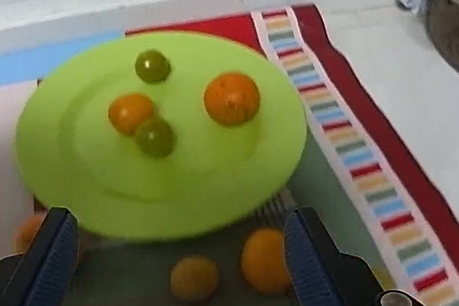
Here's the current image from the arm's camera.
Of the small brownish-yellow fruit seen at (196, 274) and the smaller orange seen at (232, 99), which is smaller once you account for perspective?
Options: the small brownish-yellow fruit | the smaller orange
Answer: the small brownish-yellow fruit
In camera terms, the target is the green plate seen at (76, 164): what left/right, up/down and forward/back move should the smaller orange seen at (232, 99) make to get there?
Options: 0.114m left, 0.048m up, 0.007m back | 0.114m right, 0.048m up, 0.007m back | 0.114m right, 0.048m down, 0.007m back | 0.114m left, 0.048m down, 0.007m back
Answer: 0.114m left, 0.048m down, 0.007m back
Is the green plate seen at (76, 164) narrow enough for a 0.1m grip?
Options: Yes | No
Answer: No
